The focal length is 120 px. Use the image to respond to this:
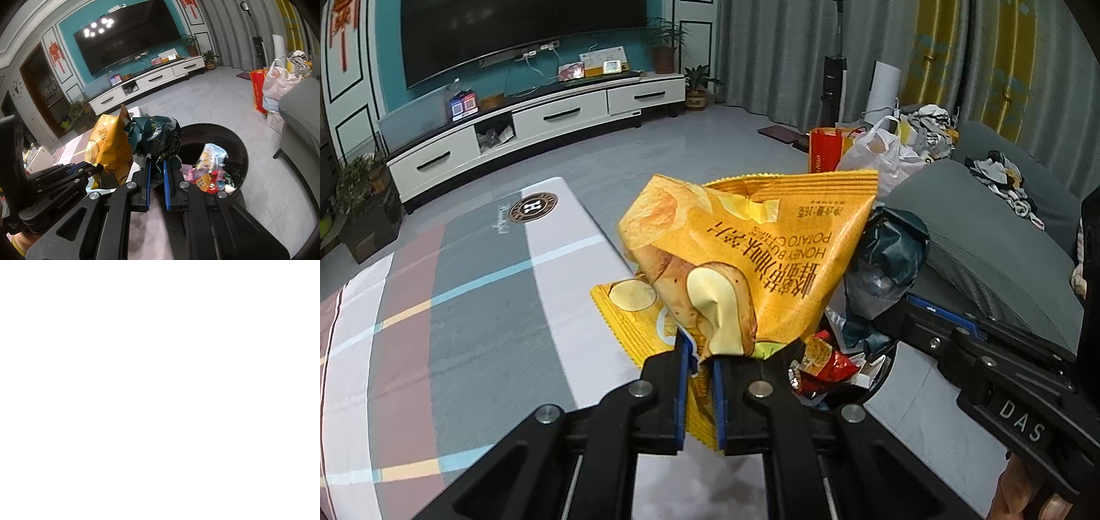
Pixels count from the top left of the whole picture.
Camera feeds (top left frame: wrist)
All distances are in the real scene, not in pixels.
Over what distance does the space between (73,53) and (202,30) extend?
2.42m

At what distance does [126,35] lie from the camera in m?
1.52

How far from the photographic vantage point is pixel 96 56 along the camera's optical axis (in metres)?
1.60

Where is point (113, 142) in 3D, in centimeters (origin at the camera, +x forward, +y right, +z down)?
(14.2, -5.5, 1.5)

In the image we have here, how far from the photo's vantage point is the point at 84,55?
4.975 ft

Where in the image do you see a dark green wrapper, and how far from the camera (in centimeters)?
(154, 138), 10.3 centimeters

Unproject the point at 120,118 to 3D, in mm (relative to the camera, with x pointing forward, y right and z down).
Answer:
(155, -50, -14)

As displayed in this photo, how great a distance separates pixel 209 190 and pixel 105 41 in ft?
7.39

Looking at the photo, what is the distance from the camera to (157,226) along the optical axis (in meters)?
0.17

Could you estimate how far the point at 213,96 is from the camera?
4.108 feet

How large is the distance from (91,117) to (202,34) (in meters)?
2.53

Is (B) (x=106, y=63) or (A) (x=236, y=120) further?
(B) (x=106, y=63)

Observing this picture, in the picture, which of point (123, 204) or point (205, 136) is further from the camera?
point (205, 136)

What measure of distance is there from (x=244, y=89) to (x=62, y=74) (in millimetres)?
2870

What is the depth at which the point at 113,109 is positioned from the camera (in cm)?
193.7

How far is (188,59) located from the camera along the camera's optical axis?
1.77 m

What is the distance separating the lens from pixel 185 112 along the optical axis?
119.2 cm

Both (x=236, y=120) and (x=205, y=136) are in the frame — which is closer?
(x=205, y=136)
